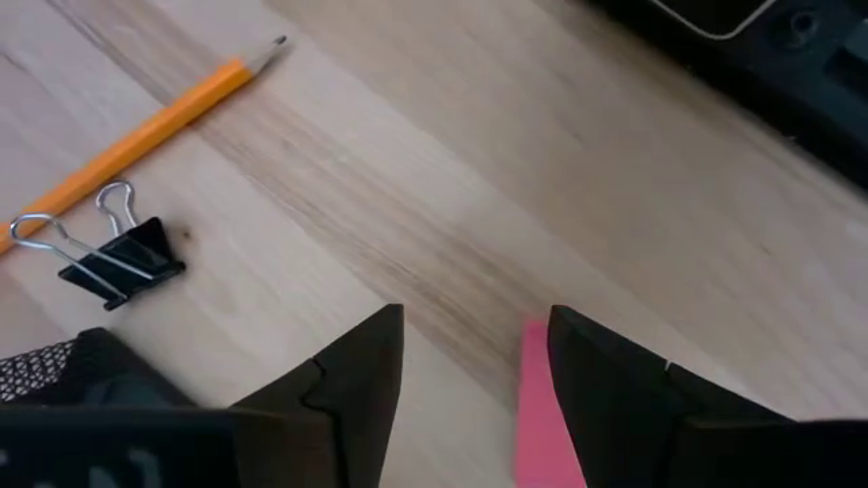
- how about the orange pencil near x=149, y=129, up or down from the gripper's centerline in the gripper cam?
- Up
- how about the eraser near x=535, y=414, up or down from the gripper's centerline in the gripper cam?
- Down
- How far in the gripper's pointing direction does the orange pencil near x=149, y=129 lie beyond the fingertips? [centimetres]
- 5.4 cm
- distance from fingertips to the black binder clip near x=115, y=258? [centimetres]
- 12.3 cm
- In which lateral direction, left or right, does the orange pencil near x=149, y=129 sit relative to the gripper?
- Left
- Give me the side offset to the eraser near x=535, y=414, measured from the fingertips. [centimetres]
- Right by 1.7 cm
